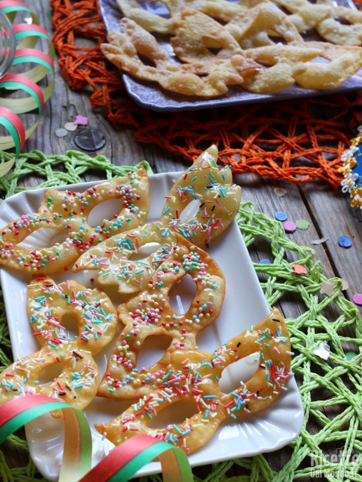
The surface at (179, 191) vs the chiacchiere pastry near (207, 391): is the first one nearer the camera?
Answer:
nope
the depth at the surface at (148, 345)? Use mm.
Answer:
498 millimetres
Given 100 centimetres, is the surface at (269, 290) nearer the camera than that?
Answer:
yep
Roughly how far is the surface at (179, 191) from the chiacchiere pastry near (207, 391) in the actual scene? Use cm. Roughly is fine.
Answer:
14 centimetres
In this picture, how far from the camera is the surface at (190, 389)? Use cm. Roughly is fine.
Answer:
47 centimetres
